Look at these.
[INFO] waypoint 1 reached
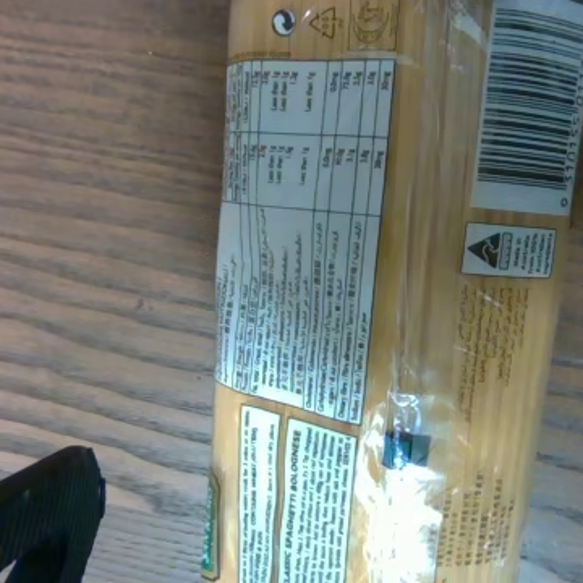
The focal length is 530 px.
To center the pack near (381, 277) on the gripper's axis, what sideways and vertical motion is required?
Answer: Right 0.7 centimetres and up 2.4 centimetres.
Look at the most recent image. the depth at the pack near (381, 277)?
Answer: 11.5 centimetres.
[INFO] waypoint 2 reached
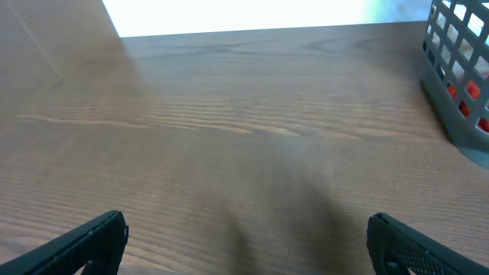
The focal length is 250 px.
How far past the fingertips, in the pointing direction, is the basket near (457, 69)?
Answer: 18.8 centimetres.
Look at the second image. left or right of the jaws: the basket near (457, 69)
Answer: Right.
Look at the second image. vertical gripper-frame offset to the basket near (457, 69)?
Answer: Up 2.5 centimetres.
